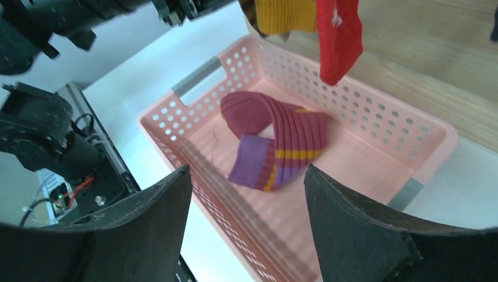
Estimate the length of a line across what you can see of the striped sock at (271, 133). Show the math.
Physical size ≈ 11.4 cm
Endpoints: (258, 190), (279, 102)
Size in pixels = √((279 - 258)² + (190 - 102)²) = 90 px
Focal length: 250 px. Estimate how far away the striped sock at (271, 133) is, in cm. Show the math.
Depth = focal length · physical size / size in pixels = 250 · 11.4 / 90 = 31.7 cm
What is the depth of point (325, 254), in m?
0.109
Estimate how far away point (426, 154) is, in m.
0.251
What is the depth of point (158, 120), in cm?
35.0
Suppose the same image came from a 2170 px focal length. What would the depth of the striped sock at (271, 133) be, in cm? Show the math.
Depth = focal length · physical size / size in pixels = 2170 · 11.4 / 90 = 274.9 cm
